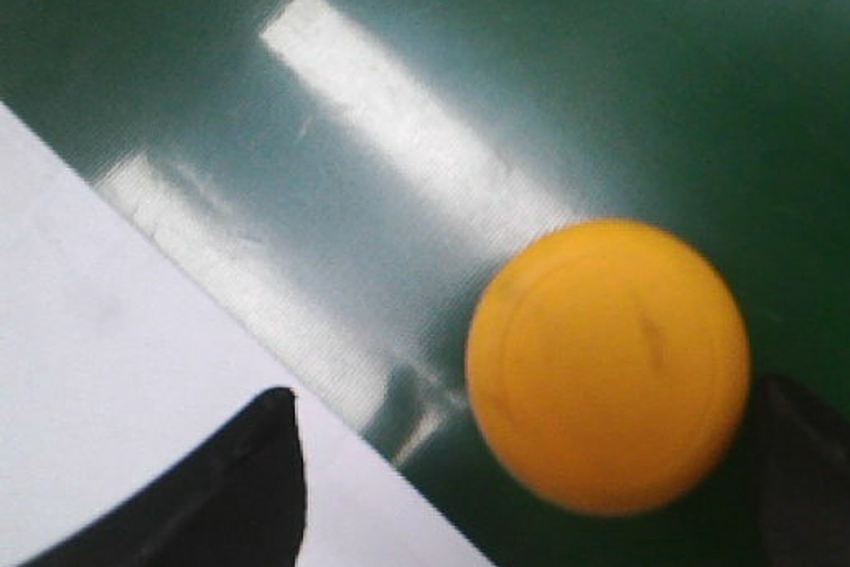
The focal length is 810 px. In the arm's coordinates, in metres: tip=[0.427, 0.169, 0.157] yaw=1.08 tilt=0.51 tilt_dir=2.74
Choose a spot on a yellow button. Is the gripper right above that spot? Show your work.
Yellow button: at (610, 356)
Spot straight below the gripper: (542, 445)
Gap right in the picture: about 0.010 m
Gap up in the picture: about 0.012 m
Picture right, in the arm's axes = (cos(yaw), sin(yaw)) = (cos(1.08), sin(1.08)) = (0.471, 0.882)
Picture up, in the arm's axes = (-sin(yaw), cos(yaw)) = (-0.882, 0.471)
Move = gap right * picture right + gap up * picture up = 0.010 * (0.471, 0.882) + 0.012 * (-0.882, 0.471) = (-0.006, 0.014) m
New position = tip + move = (0.427, 0.169) + (-0.006, 0.014) = (0.421, 0.183) m
Length of the move = sqrt((-0.006)^2 + 0.014^2) = 0.015 m
Lined up (within 0.02 m)? 0.015 < 0.02, so yes
